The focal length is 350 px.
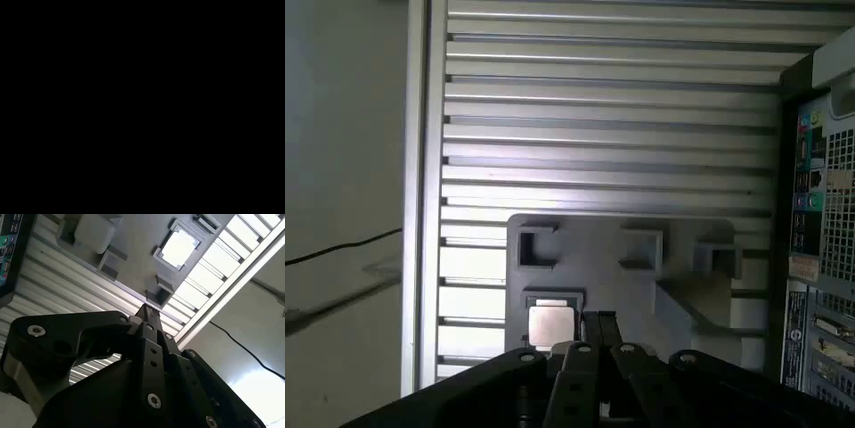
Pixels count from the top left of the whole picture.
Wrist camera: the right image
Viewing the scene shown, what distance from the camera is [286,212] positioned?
3.931ft

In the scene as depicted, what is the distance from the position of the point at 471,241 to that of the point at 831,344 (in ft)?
1.084

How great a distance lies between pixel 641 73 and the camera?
0.336m

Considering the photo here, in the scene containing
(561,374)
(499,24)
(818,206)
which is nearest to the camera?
(561,374)

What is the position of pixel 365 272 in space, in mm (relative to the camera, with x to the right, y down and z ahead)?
(-703, 185, 1196)

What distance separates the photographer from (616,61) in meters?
0.336

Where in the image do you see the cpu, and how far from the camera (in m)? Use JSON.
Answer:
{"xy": [549, 323], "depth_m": 0.325}

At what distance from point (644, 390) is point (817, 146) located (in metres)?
0.295

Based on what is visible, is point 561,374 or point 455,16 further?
point 455,16

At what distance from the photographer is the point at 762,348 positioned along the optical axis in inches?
13.51

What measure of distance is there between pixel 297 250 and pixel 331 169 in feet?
1.001

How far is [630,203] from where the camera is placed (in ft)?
1.121

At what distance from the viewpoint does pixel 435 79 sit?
1.118 ft

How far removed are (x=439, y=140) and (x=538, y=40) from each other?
5.34 inches

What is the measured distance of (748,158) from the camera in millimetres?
337

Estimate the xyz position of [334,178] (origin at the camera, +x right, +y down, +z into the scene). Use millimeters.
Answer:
(-811, -136, 1196)

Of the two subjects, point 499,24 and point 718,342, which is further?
point 499,24

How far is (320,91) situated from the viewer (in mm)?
1188
